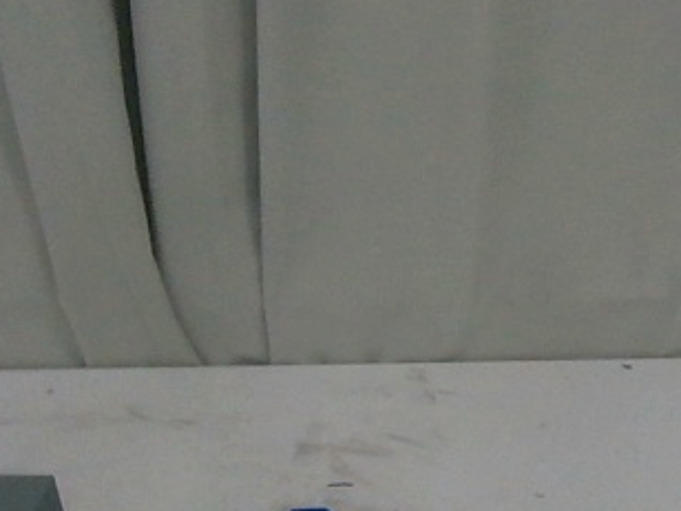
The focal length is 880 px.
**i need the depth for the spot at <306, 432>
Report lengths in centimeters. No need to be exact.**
56 centimeters, roughly.

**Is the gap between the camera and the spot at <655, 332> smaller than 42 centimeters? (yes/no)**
No.

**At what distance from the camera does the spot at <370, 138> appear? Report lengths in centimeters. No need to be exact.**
I'd estimate 53 centimeters.

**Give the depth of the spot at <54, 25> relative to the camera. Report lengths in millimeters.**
It's 494 millimeters away.

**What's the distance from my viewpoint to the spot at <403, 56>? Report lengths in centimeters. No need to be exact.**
Somewhere near 50 centimeters.

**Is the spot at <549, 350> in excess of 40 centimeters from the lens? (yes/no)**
Yes.

